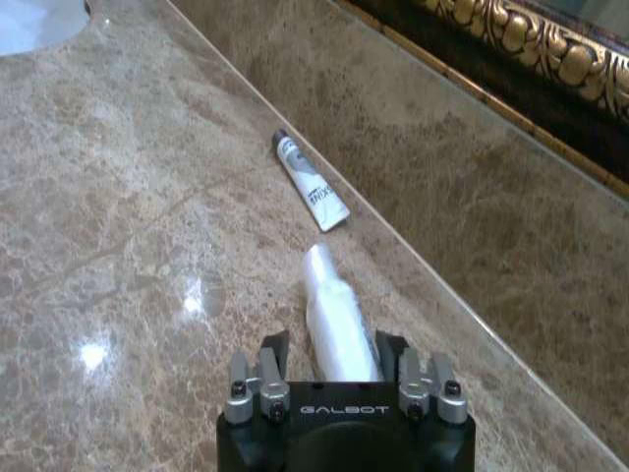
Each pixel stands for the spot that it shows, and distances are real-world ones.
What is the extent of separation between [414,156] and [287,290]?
0.497ft

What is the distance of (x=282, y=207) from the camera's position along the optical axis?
32.3 centimetres

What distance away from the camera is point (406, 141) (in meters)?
0.303

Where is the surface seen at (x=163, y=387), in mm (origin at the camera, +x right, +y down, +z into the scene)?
(-97, 69, 200)

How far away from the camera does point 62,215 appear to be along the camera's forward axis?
25.7 centimetres

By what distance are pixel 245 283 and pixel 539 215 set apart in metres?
0.229

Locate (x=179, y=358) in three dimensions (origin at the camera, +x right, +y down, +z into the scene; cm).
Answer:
(-9.2, 5.8, 21.3)

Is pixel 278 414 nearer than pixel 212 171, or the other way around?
pixel 278 414

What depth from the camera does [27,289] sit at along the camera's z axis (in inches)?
8.51

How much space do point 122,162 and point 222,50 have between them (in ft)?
0.821

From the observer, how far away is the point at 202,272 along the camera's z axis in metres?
0.255

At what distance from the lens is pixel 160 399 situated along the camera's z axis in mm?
196

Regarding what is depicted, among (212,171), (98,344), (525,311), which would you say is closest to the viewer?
(98,344)

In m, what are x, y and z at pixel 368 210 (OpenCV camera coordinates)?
(0.055, -0.026, 0.350)

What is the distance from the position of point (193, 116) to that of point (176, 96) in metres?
0.041

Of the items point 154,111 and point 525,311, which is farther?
point 154,111

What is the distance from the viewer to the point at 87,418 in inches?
7.16

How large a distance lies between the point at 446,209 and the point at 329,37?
182 millimetres

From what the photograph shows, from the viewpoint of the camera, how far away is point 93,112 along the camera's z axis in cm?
34.6

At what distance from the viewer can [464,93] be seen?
256 millimetres

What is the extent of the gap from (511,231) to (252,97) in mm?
342

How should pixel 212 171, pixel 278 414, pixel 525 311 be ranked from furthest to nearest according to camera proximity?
pixel 212 171, pixel 525 311, pixel 278 414

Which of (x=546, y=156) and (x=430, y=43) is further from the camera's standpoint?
(x=430, y=43)
